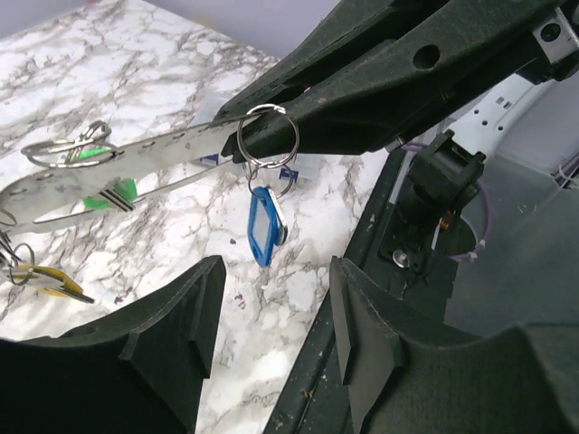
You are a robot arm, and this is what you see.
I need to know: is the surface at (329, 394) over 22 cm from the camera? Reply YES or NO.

YES.

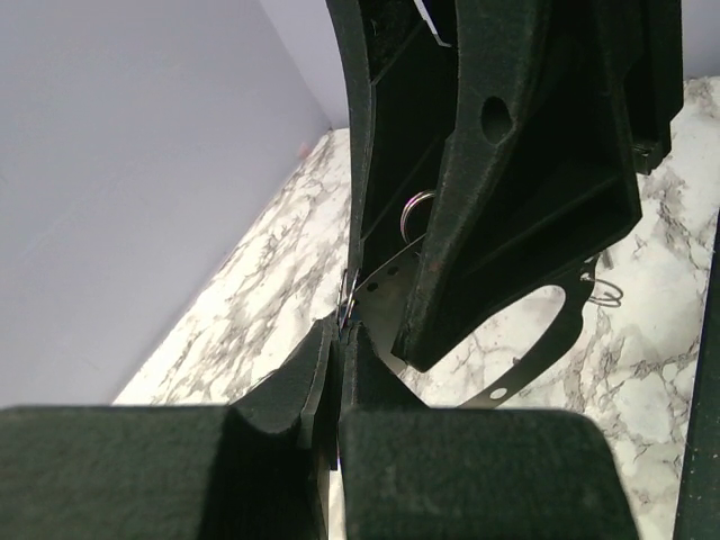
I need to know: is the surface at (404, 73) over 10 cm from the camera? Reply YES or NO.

YES.

